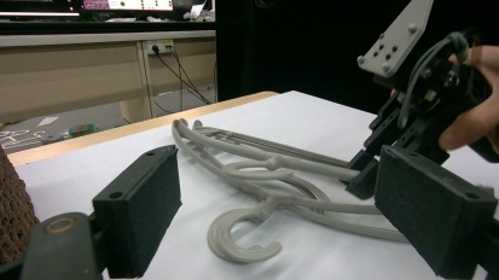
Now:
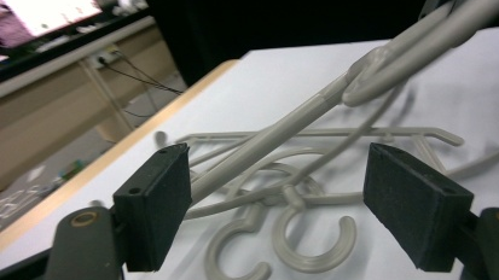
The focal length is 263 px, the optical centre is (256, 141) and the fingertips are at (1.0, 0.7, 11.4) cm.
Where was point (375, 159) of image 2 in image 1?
[388, 162]
